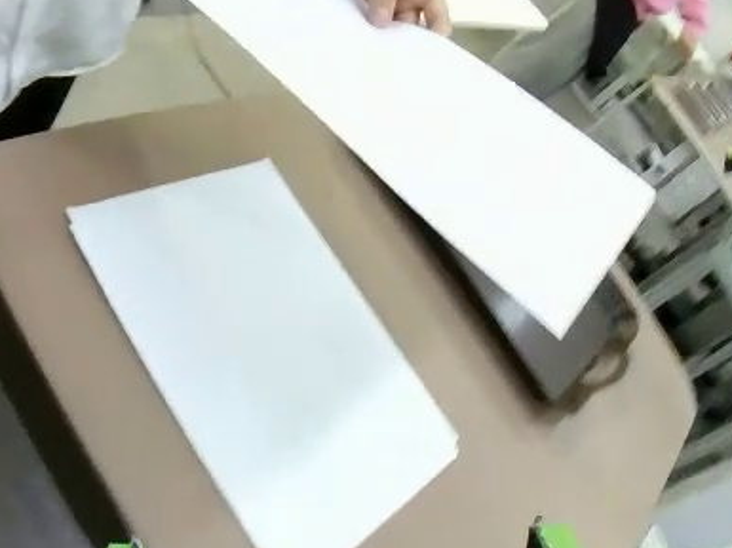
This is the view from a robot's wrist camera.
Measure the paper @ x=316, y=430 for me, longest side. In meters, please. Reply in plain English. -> At its longest, the paper @ x=316, y=430 measures roughly 0.310 m.
